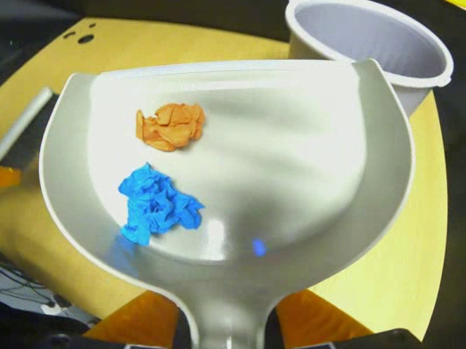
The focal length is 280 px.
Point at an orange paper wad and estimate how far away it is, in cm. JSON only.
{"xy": [170, 126], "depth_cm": 17.5}
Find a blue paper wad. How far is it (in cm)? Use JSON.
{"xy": [157, 205], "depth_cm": 15.7}
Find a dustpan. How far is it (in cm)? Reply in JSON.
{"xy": [277, 180], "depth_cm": 16.5}
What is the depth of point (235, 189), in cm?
16.5
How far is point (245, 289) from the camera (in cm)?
11.4
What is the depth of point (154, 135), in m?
0.175
